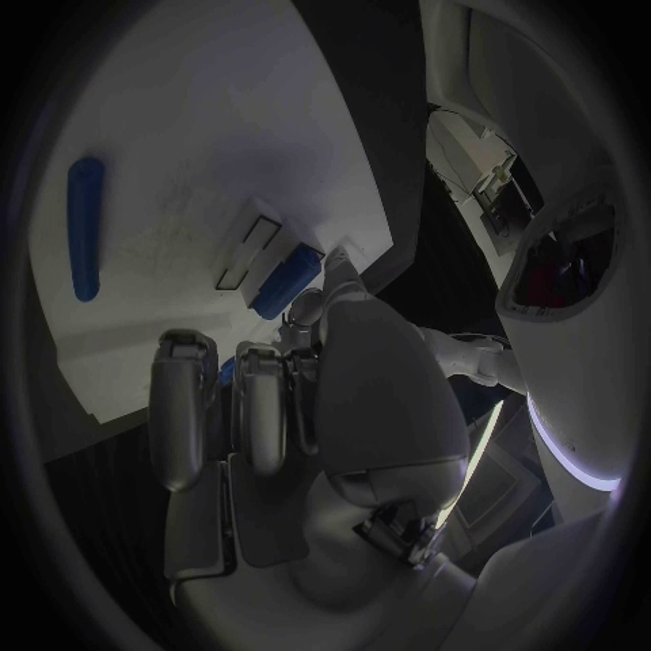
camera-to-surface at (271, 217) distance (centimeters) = 9.7
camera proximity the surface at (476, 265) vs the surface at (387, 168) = surface at (387, 168)
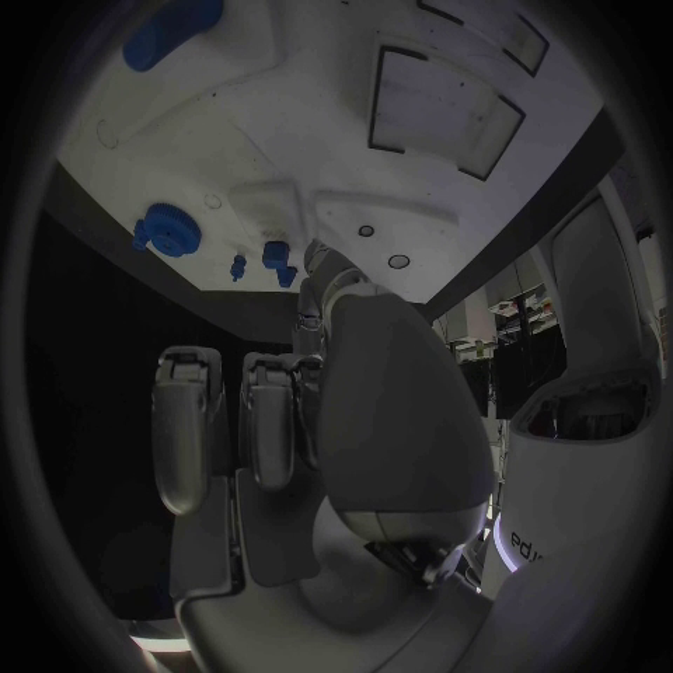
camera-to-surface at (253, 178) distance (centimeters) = 10.8
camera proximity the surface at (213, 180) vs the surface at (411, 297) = surface at (213, 180)
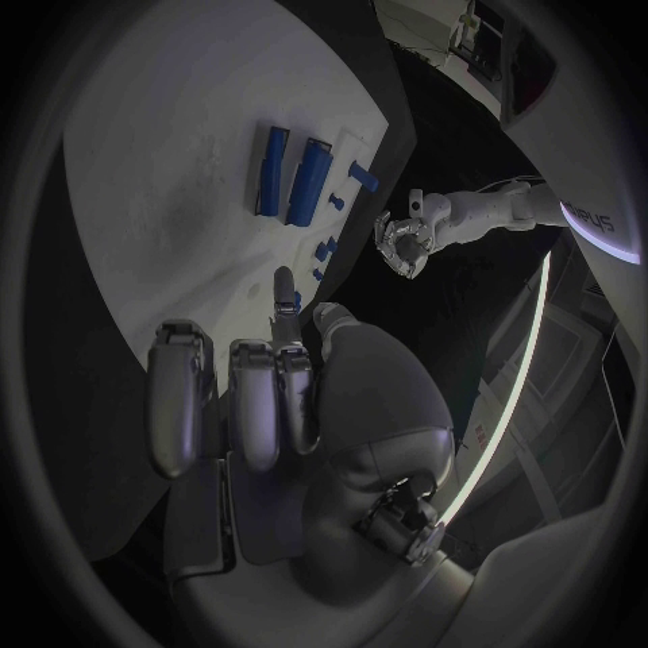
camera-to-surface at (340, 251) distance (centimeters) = 48.0
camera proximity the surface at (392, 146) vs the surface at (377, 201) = surface at (392, 146)
